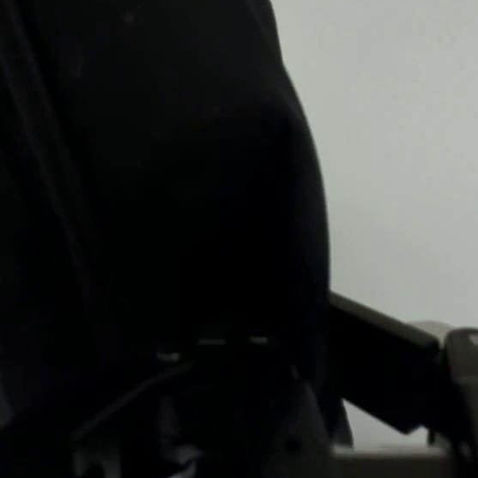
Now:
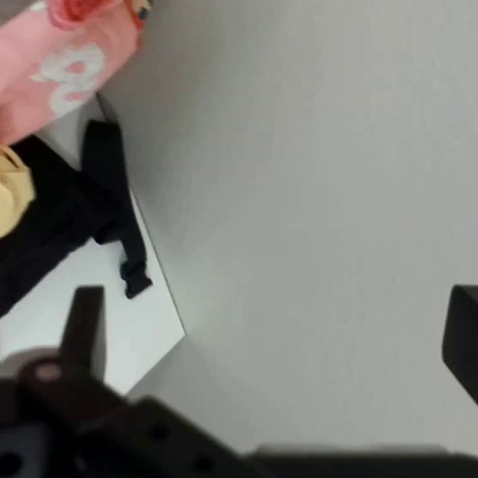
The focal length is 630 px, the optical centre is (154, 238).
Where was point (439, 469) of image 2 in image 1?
on the gripper
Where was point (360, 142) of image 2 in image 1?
out of view
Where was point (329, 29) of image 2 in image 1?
out of view
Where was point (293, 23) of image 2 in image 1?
out of view
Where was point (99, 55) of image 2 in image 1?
out of view
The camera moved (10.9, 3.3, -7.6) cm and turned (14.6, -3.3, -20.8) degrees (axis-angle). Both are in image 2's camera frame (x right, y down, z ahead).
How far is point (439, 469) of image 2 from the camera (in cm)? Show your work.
Same point in image 1: it moves with the camera, so can't triangulate
Depth: about 9.3 cm
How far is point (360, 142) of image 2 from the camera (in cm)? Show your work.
Same point in image 1: out of view, so can't triangulate
Depth: about 58.7 cm
